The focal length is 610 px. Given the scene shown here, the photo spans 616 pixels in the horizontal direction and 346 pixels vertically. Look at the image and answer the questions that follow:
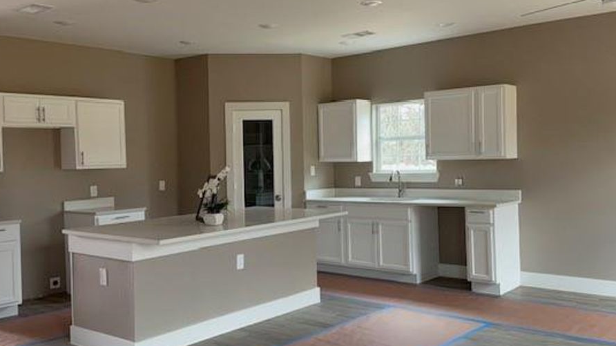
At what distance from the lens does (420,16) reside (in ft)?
19.1

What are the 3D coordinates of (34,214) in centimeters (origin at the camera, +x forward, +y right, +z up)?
(632, -288, -44)

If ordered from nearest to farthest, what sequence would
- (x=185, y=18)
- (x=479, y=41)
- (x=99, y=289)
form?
(x=99, y=289)
(x=185, y=18)
(x=479, y=41)

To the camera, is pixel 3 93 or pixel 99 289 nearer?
pixel 99 289

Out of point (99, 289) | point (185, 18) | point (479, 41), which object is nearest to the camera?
point (99, 289)

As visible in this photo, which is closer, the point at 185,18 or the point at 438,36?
the point at 185,18

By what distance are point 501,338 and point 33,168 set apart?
4.83 m

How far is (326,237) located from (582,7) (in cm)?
367

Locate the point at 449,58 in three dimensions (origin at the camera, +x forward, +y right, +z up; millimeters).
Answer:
(6957, 1612, 1310)

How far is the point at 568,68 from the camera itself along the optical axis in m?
6.12

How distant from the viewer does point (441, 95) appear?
671 cm

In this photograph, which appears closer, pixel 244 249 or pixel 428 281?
pixel 244 249

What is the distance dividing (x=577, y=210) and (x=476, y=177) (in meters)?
1.11

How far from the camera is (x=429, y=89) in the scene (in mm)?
7128

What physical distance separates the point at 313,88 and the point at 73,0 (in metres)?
3.61

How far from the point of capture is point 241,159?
7608 mm

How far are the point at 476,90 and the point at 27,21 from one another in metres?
4.49

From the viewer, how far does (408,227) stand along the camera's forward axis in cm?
659

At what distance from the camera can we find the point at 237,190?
7.57m

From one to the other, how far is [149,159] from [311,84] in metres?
2.26

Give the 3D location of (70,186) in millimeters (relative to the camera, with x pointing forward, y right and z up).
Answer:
(6656, -2628, -145)

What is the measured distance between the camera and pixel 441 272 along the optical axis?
7.04 meters

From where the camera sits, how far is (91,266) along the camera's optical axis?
4489mm
